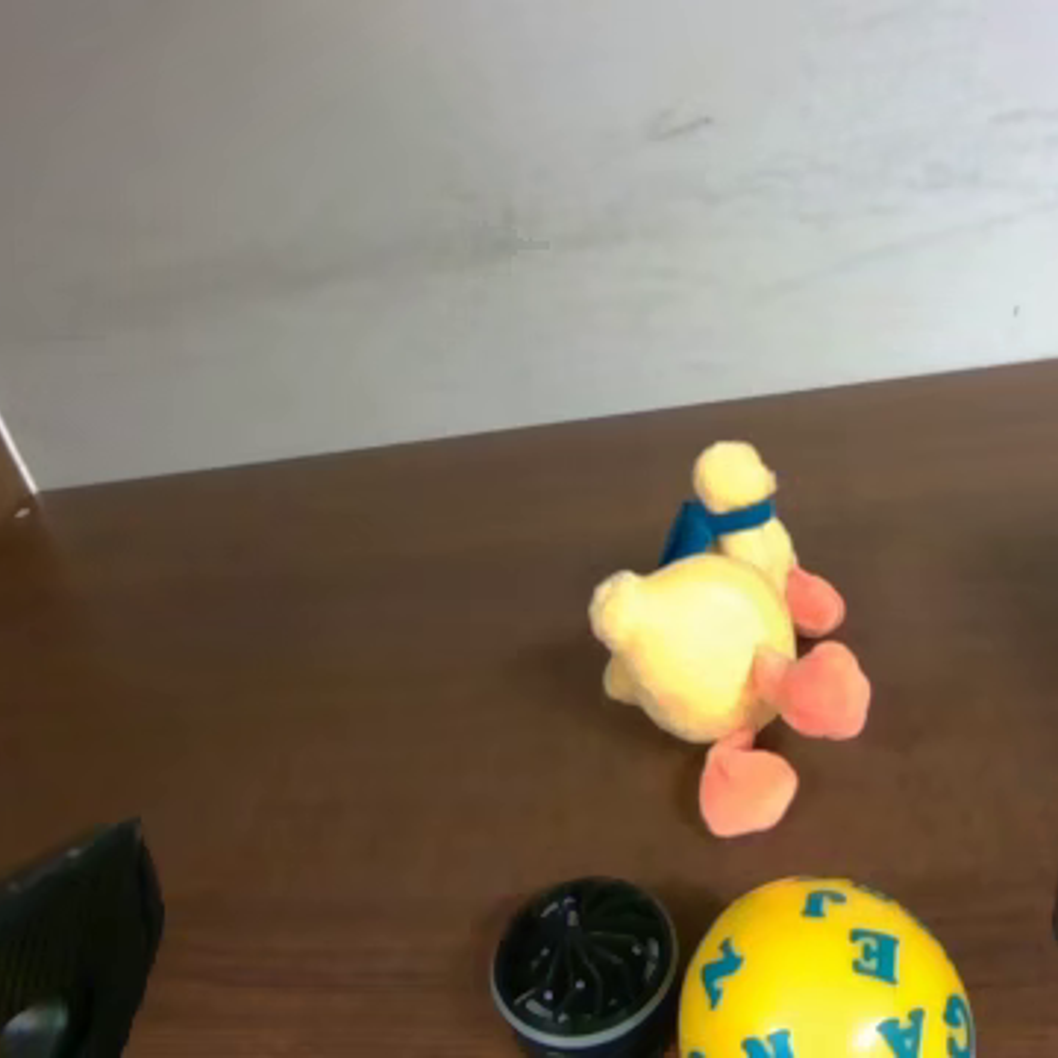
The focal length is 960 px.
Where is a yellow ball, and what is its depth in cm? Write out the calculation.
Location: (824, 974)
Opposite edges: (689, 968), (953, 968)
Apparent size = 953 - 689 = 264 px
Actual size ≈ 6.0 cm
Depth = focal length · actual size / apparent size = 960 · 6.0 / 264 = 21.8 cm
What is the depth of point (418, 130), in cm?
56.8
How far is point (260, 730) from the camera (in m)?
0.414
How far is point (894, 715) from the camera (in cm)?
34.8
